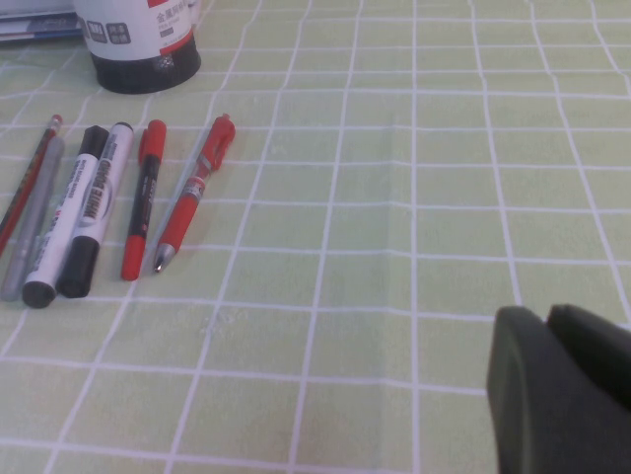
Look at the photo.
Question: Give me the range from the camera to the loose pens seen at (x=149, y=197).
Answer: 35 cm

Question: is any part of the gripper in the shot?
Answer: Yes, at lower right.

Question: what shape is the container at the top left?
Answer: It's round, like a cylinder.

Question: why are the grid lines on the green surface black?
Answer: They aren't black, the grid lines are pale, close to white.

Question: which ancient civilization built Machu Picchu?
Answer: The Inca built Machu Picchu in the 15th century.

